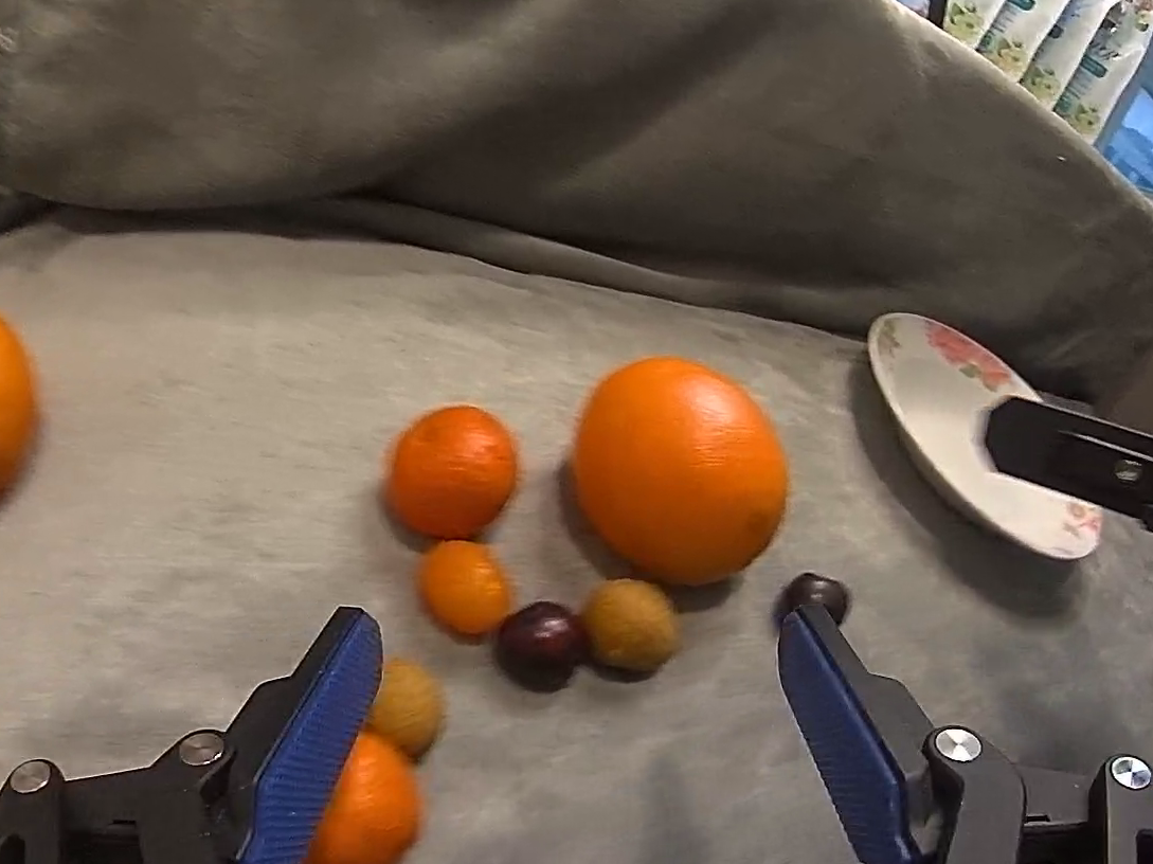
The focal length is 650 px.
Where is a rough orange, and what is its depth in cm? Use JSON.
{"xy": [681, 478], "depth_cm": 18.3}
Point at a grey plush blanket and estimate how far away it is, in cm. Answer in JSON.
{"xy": [487, 33], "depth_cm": 22.1}
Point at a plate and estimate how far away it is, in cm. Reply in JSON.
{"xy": [940, 382], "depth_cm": 35.4}
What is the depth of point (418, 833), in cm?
12.2
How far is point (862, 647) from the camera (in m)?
0.214
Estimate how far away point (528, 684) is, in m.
0.172
